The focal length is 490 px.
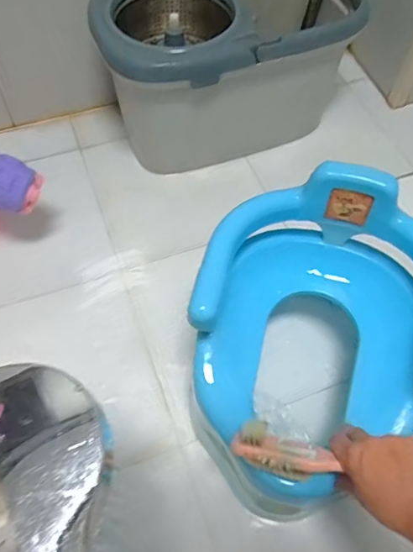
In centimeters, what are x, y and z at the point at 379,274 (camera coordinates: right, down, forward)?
(22.0, -0.2, 62.5)

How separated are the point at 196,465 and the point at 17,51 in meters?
0.810

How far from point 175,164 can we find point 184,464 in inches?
20.07

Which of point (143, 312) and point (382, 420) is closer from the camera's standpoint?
point (382, 420)

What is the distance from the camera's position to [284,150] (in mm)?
975

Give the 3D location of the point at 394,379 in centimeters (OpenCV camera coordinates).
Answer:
(22.1, 12.1, 57.9)

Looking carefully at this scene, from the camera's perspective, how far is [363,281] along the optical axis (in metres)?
0.629

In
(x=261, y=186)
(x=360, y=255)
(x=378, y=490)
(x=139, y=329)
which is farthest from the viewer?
(x=261, y=186)

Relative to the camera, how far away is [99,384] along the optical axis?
0.726 metres

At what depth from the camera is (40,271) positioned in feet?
2.664

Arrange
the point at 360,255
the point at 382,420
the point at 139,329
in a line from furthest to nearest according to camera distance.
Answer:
the point at 139,329 → the point at 360,255 → the point at 382,420

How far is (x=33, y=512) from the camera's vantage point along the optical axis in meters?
0.280

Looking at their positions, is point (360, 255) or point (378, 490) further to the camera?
point (360, 255)

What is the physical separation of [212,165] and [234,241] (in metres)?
0.405

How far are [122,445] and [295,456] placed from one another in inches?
11.01

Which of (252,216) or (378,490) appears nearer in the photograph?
(378,490)

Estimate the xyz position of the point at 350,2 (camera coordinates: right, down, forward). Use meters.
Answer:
(0.243, -0.461, 0.818)

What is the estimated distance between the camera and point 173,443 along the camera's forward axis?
0.673 meters

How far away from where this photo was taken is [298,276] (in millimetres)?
653

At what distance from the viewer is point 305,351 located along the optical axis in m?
0.738

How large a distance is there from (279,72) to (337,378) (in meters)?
0.513

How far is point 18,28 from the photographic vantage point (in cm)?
90.7

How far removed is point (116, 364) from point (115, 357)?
0.011 metres
